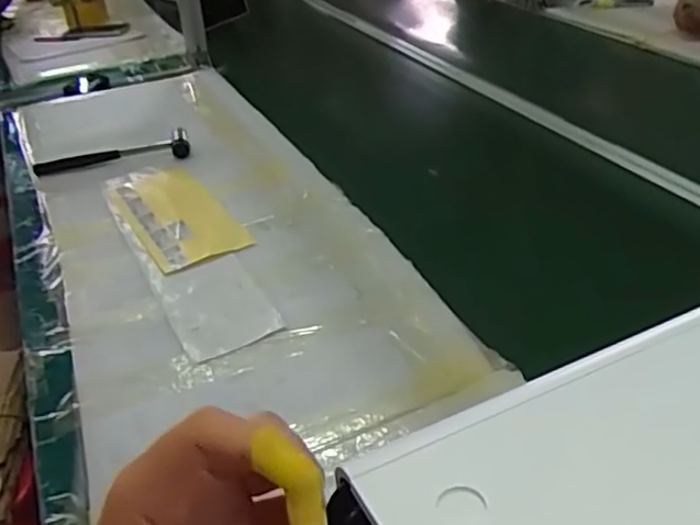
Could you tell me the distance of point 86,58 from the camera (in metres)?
1.663

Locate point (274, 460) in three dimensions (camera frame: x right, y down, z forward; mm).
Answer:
(-25, 66, 232)

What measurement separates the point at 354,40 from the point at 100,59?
2.049 ft

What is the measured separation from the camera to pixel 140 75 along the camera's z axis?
4.964 ft

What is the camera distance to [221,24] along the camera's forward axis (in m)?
1.902

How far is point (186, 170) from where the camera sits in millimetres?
1118

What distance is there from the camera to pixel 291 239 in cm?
90.4

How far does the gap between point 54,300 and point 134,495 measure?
661 mm

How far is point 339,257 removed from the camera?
0.843 meters

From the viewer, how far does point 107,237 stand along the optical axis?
37.66 inches

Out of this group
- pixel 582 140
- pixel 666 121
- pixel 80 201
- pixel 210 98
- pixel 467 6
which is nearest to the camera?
pixel 80 201

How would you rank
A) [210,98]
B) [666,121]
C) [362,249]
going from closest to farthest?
[362,249] → [210,98] → [666,121]

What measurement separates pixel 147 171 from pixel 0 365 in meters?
0.369

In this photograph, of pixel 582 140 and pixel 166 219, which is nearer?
pixel 166 219

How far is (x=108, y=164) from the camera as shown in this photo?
1135 millimetres

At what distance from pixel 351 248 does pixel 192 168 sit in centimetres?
38.8

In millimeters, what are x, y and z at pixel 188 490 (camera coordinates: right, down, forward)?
(-59, 83, 256)

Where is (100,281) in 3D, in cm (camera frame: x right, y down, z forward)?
(-30.6, 2.4, 86.2)

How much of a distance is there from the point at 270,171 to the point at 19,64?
3.130ft

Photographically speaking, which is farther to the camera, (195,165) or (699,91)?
(699,91)

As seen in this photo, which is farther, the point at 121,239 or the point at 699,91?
the point at 699,91

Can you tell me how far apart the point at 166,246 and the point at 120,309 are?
12.2 cm

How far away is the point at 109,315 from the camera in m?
0.804
